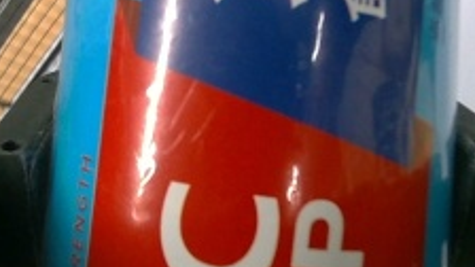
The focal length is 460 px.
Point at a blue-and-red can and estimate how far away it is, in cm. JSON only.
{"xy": [249, 210], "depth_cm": 5.8}
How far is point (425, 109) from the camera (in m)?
0.06
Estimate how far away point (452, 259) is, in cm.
7.7
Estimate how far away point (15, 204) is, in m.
0.07
